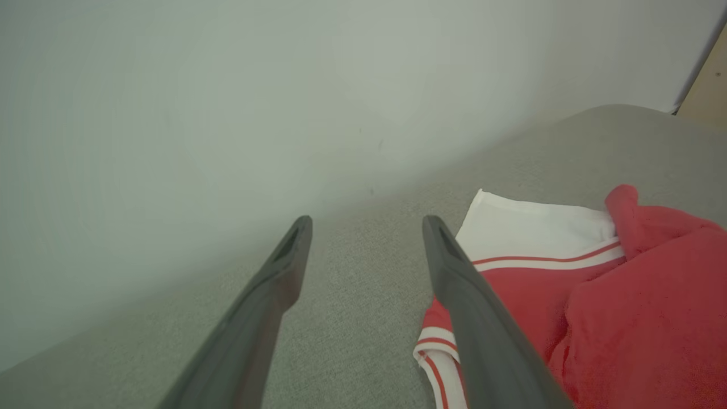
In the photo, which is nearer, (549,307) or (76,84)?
(549,307)

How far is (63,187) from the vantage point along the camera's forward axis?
0.976 ft

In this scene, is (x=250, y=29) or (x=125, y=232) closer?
(x=250, y=29)

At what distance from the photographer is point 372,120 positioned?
41.7cm

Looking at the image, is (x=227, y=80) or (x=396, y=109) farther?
(x=396, y=109)

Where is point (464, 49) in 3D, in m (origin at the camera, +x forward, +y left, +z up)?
(0.422, -0.156, 0.228)

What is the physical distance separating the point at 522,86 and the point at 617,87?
336 mm

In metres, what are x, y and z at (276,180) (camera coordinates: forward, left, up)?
(0.402, 0.127, 0.024)

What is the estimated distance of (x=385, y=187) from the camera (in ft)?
1.614

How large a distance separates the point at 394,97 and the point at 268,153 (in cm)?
20.0

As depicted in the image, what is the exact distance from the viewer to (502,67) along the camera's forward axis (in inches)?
18.38

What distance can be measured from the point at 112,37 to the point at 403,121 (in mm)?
364

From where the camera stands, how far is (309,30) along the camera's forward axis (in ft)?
1.072

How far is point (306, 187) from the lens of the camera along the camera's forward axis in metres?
0.427

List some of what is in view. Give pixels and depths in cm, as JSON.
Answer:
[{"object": "garment", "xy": [568, 296], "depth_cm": 22.1}]

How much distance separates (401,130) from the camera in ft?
1.469

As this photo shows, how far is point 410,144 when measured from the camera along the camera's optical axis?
18.43 inches

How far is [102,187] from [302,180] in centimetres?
24.1
